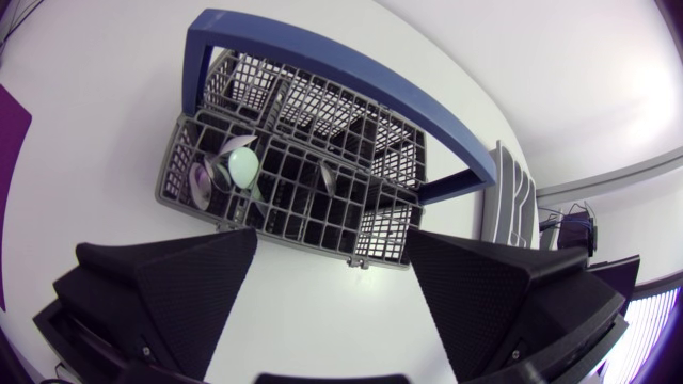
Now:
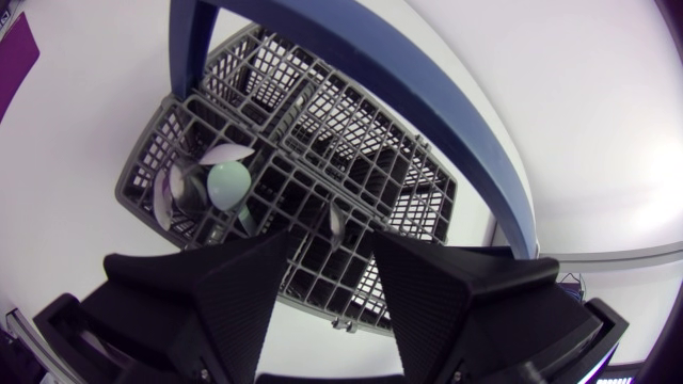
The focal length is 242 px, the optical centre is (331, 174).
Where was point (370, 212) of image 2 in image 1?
[354, 167]
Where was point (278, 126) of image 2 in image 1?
[267, 120]
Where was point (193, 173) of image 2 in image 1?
[217, 162]
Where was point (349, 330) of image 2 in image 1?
[362, 266]
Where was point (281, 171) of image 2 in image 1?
[278, 149]
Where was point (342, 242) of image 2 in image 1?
[335, 193]
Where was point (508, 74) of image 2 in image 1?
[463, 29]
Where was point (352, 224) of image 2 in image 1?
[342, 178]
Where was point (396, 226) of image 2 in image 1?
[378, 174]
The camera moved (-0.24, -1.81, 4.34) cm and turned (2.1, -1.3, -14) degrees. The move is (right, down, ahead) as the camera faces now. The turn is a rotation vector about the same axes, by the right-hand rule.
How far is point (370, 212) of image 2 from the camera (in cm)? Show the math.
Same point in image 1: (354, 167)
Lens distortion: small
With the camera's turn undone = (354, 167) rotated by (-2.1, 1.3, 14) degrees = (359, 182)
Shift in y = 182 − 212 = -30 px
Pixels from centre = 182 − 174 = 8 px
Depth = (focal length × move down − pixels from centre × move ahead) / shift = (242 × (-1.81) − 8 × 4.34) / (-30) = (-438.02 − 34.72) / (-30) = -472.74 / (-30) = 15.8 cm
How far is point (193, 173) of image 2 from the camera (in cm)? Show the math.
Same point in image 1: (217, 162)
Lens distortion: too large to triangulate
Depth ≈ 9.4 cm
